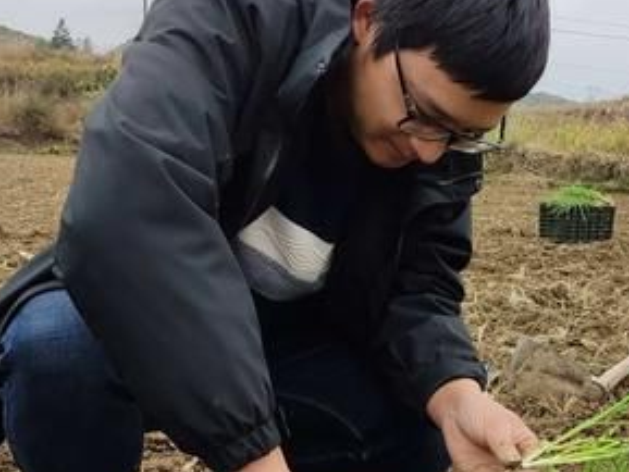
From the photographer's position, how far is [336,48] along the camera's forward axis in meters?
1.41

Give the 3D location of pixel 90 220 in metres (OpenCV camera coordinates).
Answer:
(-0.25, -0.02, 1.20)

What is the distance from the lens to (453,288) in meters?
1.90

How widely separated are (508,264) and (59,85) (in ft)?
59.6

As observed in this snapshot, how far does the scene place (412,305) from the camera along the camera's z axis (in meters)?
1.83

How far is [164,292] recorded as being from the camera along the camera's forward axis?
1.17 m

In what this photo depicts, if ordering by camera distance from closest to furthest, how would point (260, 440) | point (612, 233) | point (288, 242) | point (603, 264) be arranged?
point (260, 440), point (288, 242), point (603, 264), point (612, 233)

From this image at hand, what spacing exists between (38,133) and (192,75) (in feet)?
57.3

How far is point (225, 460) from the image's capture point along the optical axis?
1.16m

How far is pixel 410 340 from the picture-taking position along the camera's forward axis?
1.79 metres

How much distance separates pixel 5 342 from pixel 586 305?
3.48 metres

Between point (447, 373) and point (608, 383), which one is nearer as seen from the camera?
point (447, 373)

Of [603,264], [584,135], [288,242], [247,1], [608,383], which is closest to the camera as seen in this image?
[247,1]

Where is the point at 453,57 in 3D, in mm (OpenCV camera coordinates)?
(177, -227, 1317)

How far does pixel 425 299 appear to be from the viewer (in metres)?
1.83

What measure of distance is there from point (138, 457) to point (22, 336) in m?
0.27

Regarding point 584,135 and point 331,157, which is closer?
point 331,157

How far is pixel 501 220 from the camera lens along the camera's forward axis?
8.61m

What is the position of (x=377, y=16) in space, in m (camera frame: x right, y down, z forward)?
(0.09, -0.29, 1.40)

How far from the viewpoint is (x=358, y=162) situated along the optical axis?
5.53ft

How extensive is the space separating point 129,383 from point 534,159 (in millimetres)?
14257

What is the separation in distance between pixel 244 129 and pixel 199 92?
168 mm

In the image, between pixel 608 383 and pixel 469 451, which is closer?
pixel 469 451
